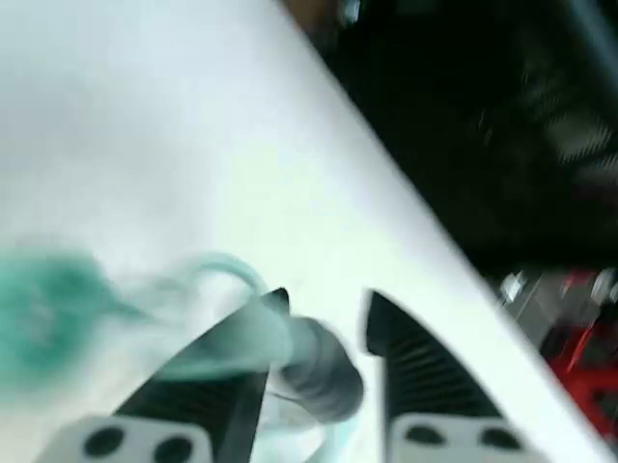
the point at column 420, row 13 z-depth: 444 mm.
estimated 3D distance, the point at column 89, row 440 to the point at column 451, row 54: 458 mm.
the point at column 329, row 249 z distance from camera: 352 mm.
